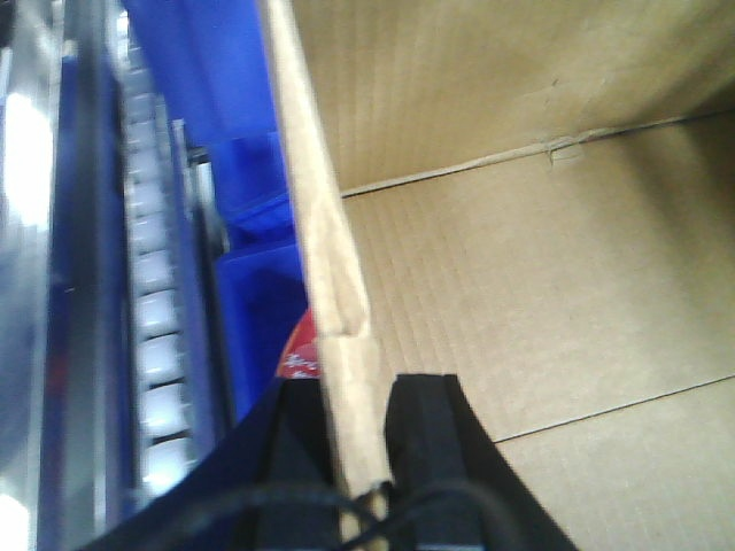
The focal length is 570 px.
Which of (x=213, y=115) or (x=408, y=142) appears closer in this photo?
(x=408, y=142)

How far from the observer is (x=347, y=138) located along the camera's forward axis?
0.934 ft

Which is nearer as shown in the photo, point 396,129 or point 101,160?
point 396,129

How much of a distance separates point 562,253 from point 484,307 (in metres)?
0.056

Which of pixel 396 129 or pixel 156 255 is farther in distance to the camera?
pixel 156 255

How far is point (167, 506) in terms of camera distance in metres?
0.073

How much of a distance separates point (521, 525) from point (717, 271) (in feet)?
1.030

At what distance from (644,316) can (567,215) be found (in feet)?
0.223

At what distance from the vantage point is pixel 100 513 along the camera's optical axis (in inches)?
13.54

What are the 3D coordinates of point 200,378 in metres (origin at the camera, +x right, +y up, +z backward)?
(-0.110, -0.092, -0.408)

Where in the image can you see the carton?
(516,287)

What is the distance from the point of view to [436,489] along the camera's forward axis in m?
0.077

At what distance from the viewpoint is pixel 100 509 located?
345mm

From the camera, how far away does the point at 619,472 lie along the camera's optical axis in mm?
281

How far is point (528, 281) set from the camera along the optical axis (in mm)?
316

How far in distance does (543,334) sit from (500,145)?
10.9 centimetres

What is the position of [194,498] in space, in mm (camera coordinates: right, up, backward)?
(-21, -33, -76)

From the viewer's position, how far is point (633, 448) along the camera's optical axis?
286mm
